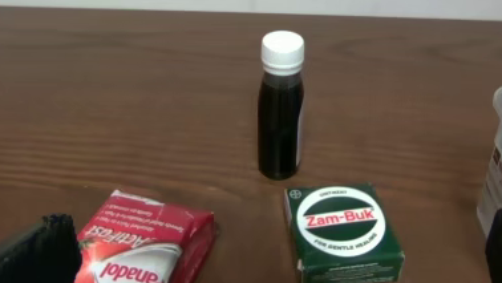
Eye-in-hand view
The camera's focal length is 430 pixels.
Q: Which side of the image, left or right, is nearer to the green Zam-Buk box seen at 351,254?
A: right
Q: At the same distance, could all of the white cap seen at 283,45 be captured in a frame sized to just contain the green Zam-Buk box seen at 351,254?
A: yes
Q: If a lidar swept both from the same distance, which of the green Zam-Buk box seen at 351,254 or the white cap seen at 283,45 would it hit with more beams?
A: the green Zam-Buk box
